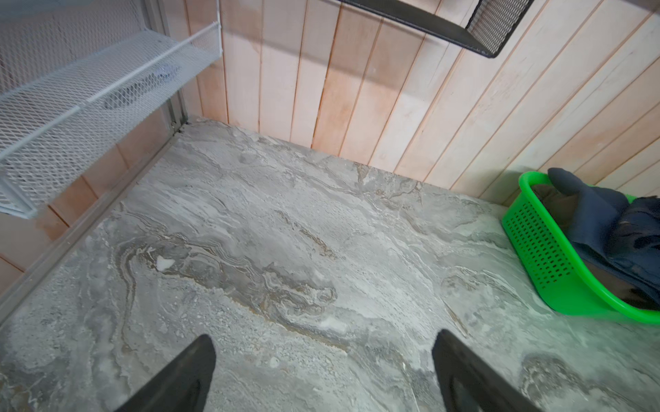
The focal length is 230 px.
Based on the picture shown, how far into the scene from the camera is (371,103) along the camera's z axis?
44.5 cm

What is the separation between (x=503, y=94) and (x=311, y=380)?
20.56 inches

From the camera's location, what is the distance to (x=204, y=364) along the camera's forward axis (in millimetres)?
86

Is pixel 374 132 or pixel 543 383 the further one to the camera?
pixel 374 132

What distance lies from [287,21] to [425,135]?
32.1 cm

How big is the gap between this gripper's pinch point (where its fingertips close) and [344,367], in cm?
21.4

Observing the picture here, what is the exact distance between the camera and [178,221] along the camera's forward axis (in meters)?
0.333

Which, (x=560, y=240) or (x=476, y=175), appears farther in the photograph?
(x=476, y=175)

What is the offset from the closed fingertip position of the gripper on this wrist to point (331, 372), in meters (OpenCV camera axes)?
(0.011, 0.120, 0.171)

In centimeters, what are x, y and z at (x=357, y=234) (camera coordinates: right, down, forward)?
(5.8, 3.4, 39.1)

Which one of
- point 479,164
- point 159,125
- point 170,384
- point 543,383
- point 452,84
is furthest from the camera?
point 479,164

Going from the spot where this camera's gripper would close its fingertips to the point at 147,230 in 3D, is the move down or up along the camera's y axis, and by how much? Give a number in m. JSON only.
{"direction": "up", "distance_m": 0.028}

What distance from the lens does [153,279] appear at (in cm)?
28.1

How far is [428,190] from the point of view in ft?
1.653

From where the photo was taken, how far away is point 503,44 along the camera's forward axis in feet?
0.775

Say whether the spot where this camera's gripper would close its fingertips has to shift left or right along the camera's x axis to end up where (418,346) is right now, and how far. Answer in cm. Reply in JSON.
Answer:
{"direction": "right", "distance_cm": 12.7}

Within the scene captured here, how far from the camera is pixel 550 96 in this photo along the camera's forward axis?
405mm

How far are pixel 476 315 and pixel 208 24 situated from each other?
610 mm

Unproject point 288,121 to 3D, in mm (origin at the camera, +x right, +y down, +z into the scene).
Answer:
(-73, -180, 486)

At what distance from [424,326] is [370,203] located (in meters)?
0.209

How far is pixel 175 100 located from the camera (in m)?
0.458

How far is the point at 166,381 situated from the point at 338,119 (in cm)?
47.0

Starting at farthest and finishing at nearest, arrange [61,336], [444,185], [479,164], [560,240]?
[444,185]
[479,164]
[560,240]
[61,336]

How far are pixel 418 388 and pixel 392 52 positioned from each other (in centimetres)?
46.0

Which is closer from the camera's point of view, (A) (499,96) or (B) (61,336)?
(B) (61,336)

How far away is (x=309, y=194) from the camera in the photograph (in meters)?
0.419

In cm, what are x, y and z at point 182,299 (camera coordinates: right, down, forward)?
(-16.7, 9.6, 27.5)
